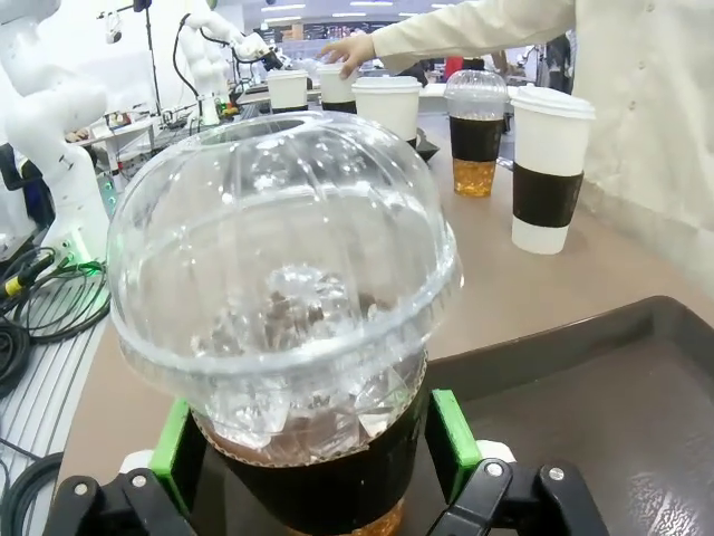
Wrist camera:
Measured from the camera, the farther of the domed iced cup at (285, 290) and the spot at (290, 31) is the spot at (290, 31).
The image puts the spot at (565, 408) at a depth of 22.7 cm.
Looking at the spot at (199, 357) and the spot at (445, 456), the one further back is the spot at (445, 456).
